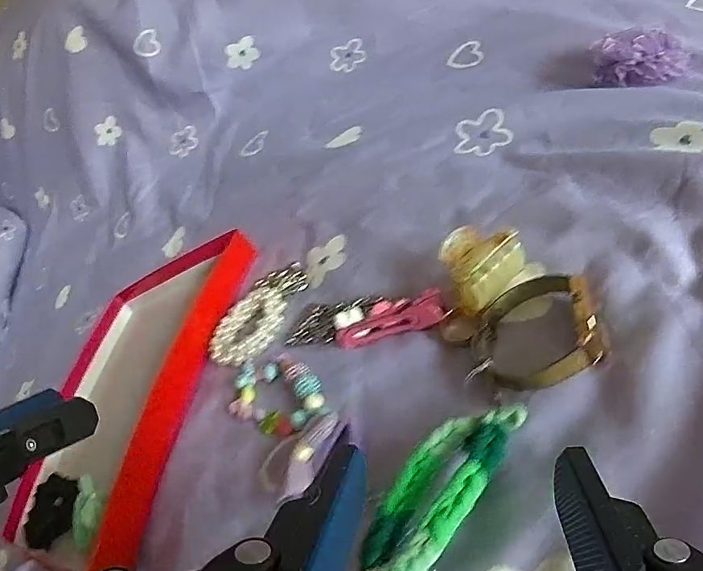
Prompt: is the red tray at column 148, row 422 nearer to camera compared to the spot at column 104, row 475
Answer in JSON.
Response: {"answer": true}

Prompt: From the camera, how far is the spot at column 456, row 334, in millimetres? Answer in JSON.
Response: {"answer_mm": 233}

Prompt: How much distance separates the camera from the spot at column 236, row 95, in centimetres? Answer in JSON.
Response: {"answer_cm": 58.1}

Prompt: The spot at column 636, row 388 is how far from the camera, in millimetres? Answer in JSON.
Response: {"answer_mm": 159}

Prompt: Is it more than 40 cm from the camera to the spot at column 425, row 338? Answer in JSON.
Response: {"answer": false}

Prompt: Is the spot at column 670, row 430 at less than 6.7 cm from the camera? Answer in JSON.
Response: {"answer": false}

